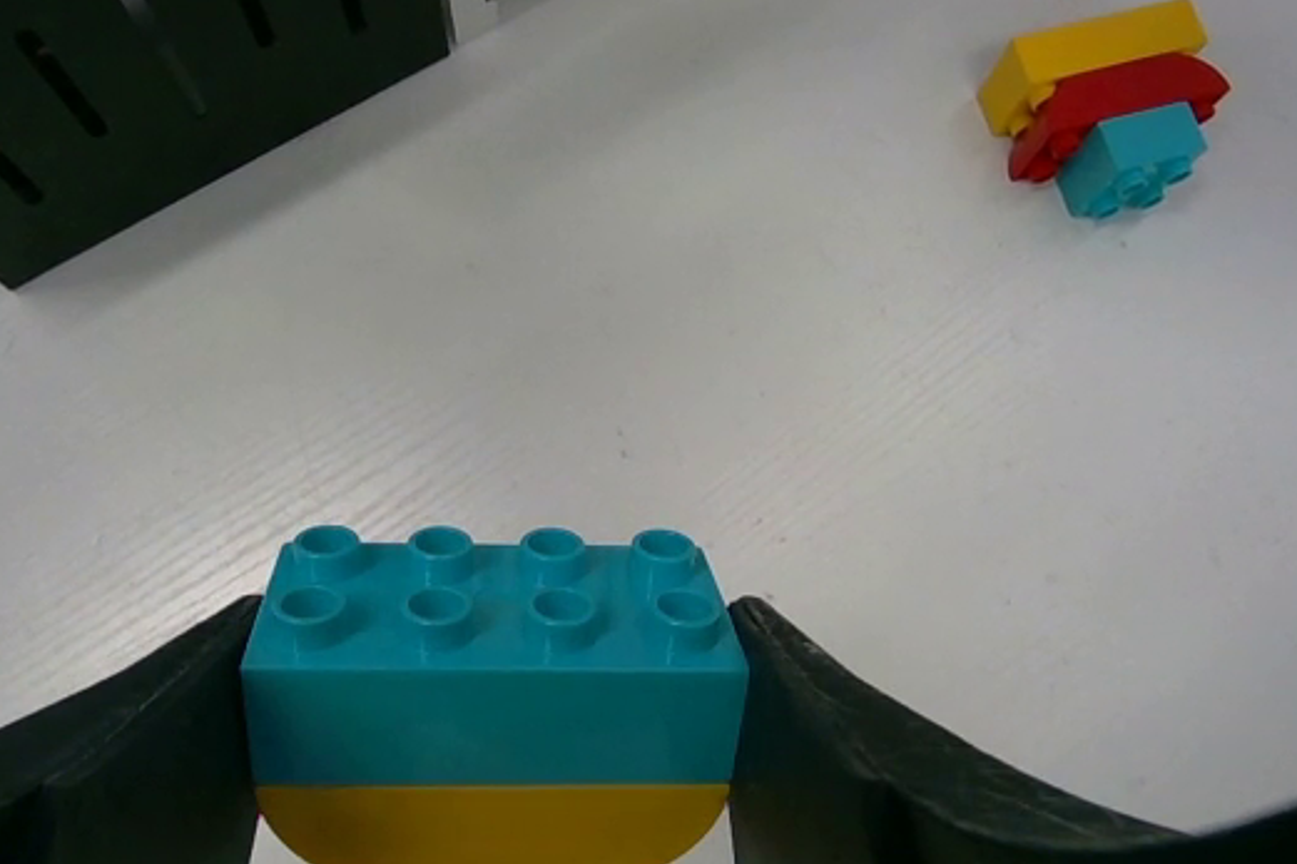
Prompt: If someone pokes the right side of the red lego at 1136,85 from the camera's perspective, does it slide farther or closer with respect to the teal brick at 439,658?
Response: closer

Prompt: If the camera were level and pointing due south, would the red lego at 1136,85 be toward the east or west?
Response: west

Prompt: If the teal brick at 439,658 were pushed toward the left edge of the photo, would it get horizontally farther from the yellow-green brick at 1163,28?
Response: yes

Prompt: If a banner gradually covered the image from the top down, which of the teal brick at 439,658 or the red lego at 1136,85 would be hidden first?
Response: the red lego

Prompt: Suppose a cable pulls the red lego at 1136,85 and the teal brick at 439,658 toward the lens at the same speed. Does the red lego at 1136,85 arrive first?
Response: no

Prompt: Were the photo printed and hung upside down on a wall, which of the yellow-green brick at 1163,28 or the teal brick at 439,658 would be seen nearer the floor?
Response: the yellow-green brick

